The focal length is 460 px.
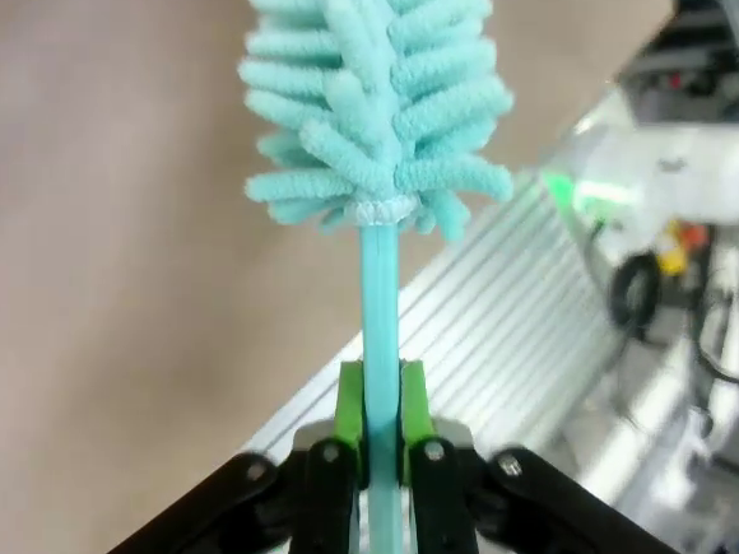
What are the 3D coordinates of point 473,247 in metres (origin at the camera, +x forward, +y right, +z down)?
(0.566, 0.129, -0.036)

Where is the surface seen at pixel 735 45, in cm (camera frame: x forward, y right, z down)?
(103.5, 120.8, -76.6)

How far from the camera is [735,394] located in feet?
3.009

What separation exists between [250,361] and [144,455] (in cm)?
10.9

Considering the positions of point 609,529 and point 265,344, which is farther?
point 265,344

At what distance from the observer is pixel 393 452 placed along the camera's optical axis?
4.87 inches

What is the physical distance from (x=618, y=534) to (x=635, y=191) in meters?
0.567

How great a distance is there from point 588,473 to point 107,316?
2.303 feet

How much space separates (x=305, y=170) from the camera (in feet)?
0.353

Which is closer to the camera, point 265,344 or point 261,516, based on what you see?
point 261,516

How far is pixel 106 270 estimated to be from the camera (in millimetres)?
261

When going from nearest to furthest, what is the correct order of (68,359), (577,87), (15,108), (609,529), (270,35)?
(609,529) → (270,35) → (15,108) → (68,359) → (577,87)

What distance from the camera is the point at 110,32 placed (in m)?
0.228

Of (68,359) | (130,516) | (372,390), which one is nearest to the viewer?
(372,390)

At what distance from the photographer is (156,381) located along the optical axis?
289mm

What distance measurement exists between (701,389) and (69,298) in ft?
3.303

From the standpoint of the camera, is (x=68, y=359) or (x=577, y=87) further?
(x=577, y=87)

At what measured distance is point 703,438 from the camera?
0.851 meters

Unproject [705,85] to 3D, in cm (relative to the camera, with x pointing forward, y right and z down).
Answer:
(169.0, 163.1, -92.9)

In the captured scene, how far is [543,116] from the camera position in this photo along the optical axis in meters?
0.391

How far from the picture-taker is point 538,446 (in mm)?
694

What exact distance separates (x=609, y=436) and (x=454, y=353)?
0.336 m

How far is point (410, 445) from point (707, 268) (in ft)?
1.996
